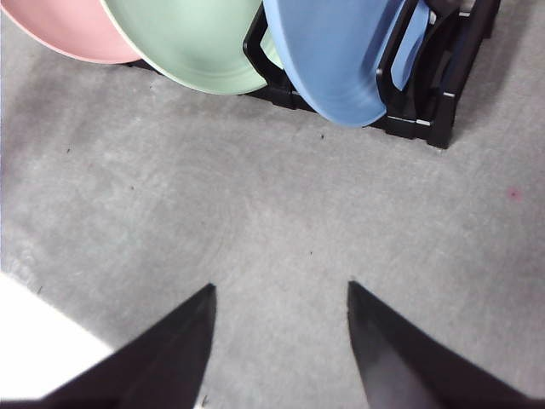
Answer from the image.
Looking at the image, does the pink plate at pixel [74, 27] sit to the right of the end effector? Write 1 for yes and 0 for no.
0
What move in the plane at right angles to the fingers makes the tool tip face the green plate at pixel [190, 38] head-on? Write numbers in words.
eight centimetres left / eight centimetres up
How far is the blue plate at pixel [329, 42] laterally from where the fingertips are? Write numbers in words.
three centimetres right
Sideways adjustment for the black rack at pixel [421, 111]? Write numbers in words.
eleven centimetres right
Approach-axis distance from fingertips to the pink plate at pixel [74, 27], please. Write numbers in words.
thirty-two centimetres
